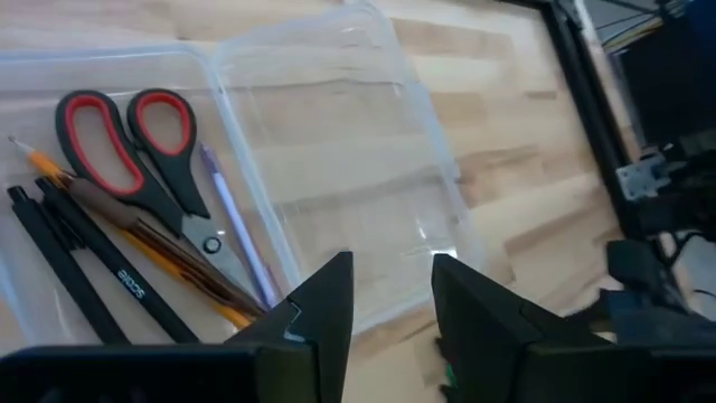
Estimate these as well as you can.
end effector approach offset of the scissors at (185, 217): 11.5 cm
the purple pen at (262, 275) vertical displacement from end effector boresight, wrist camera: down: 7.5 cm
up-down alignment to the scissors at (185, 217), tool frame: down: 3.0 cm
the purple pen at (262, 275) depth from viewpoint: 24.8 cm
